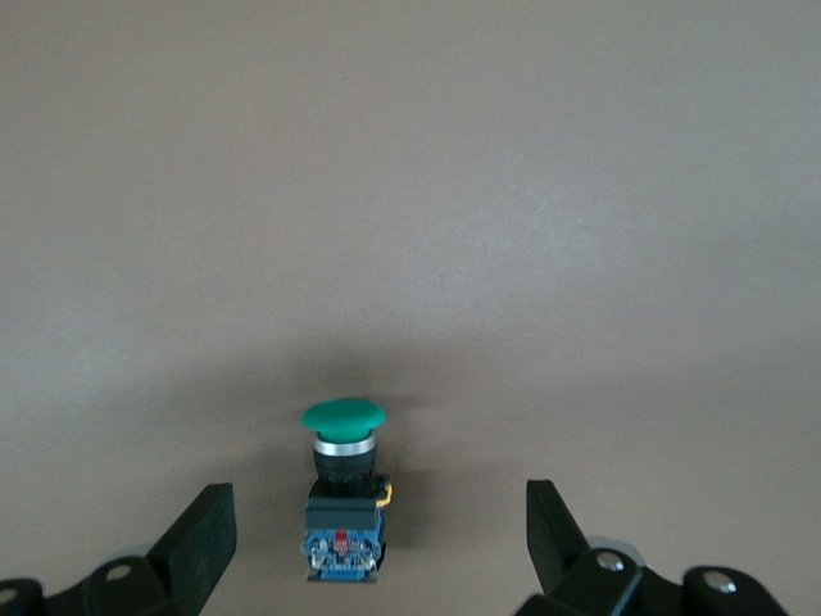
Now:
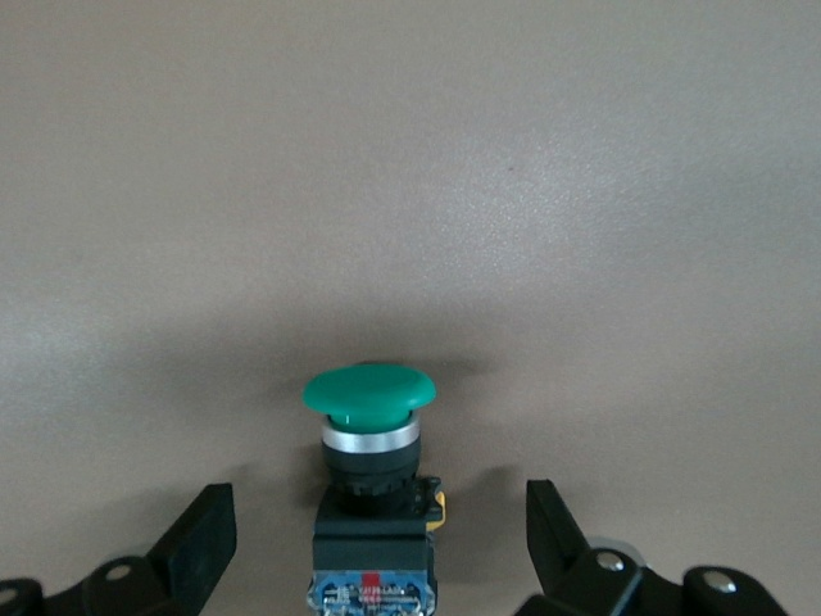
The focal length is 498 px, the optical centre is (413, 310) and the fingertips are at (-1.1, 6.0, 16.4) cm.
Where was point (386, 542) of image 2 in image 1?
[352, 512]
